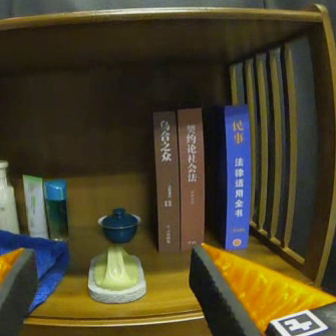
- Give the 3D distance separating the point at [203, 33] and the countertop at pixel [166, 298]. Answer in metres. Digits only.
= 0.381
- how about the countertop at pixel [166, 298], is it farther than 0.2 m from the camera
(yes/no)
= yes
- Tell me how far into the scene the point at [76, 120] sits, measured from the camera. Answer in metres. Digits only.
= 0.627
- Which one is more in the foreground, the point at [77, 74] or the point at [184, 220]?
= point at [184, 220]
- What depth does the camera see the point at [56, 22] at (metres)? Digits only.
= 0.274
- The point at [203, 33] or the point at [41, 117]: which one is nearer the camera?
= point at [203, 33]
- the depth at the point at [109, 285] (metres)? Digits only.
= 0.384
